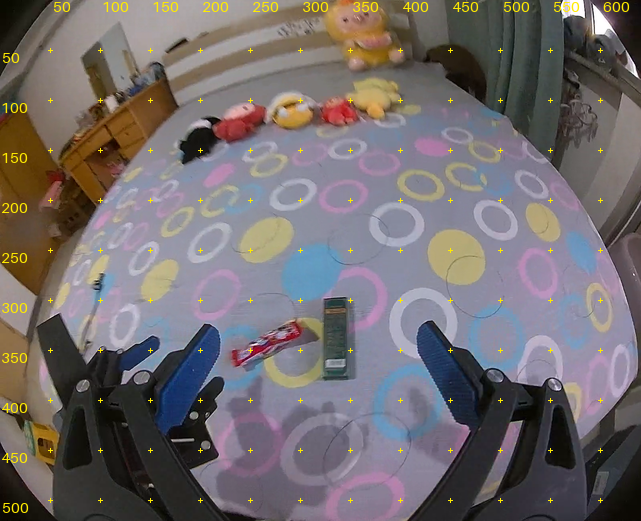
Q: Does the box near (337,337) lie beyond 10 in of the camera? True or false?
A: true
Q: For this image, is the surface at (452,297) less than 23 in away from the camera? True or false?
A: true
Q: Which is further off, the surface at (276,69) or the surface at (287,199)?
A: surface at (276,69)
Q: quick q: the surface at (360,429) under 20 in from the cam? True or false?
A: true
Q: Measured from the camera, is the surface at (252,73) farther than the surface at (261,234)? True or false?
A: true
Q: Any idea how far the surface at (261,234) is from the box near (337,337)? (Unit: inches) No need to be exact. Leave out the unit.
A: 10
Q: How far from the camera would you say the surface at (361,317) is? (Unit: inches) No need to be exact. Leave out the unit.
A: 14
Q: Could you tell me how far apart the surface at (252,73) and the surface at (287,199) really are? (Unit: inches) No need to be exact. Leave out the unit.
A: 57
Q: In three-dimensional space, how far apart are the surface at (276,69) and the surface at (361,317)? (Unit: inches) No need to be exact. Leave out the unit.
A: 68
